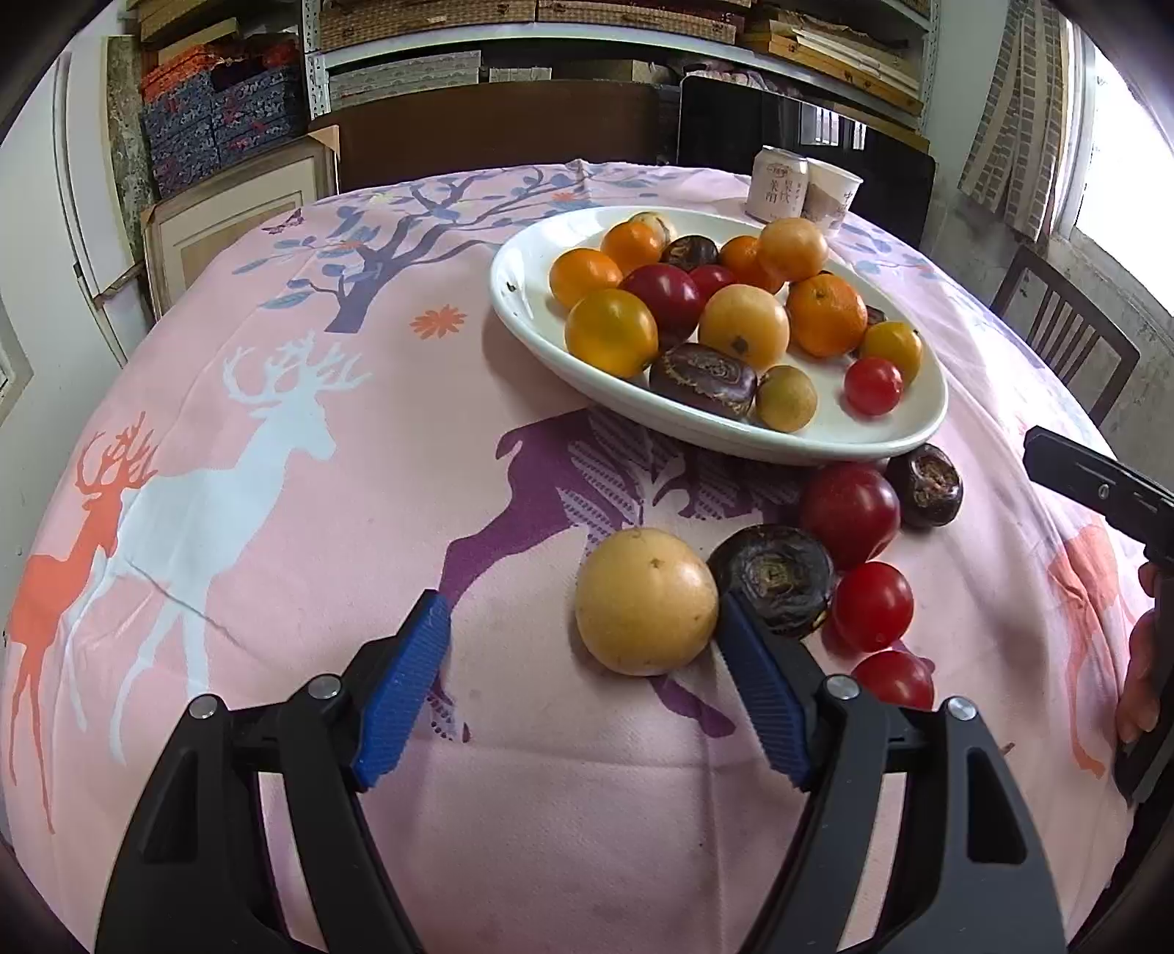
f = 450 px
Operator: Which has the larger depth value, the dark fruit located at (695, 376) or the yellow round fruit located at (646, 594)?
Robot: the dark fruit
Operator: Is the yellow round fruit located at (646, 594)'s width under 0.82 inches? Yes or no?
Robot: no
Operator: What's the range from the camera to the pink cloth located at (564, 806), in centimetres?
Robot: 9.8 centimetres
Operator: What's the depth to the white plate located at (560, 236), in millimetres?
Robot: 260 millimetres
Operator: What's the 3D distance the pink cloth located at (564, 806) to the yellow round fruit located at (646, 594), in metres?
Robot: 0.063 metres
